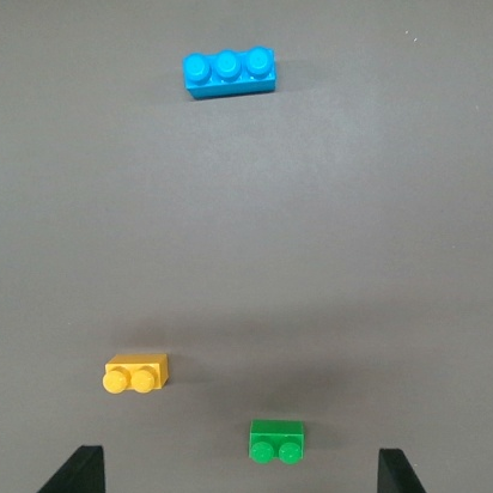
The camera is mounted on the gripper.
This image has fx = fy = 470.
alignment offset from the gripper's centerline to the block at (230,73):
0.034 m left; 0.247 m up
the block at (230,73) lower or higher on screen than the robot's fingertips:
higher
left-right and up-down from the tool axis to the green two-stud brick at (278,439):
0.016 m right; 0.150 m down
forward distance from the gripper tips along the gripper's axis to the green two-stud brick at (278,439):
0.358 m
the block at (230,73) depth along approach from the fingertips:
0.327 m
